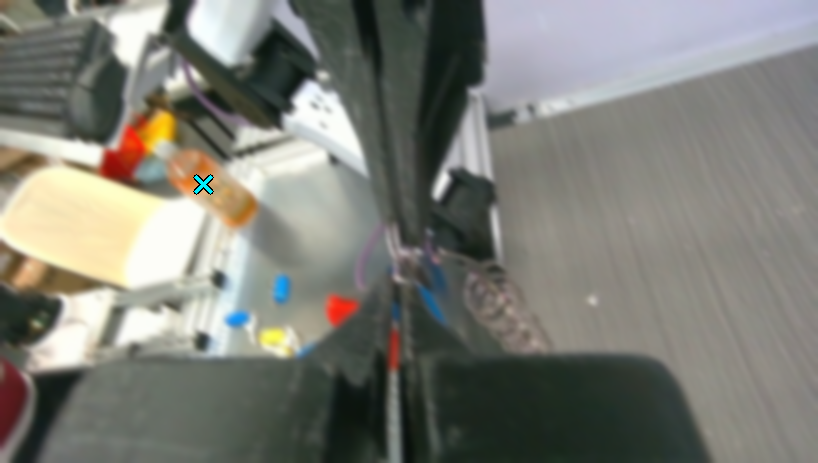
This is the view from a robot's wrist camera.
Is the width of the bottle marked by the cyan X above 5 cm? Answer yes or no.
yes
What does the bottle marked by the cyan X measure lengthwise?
approx. 20.4 cm
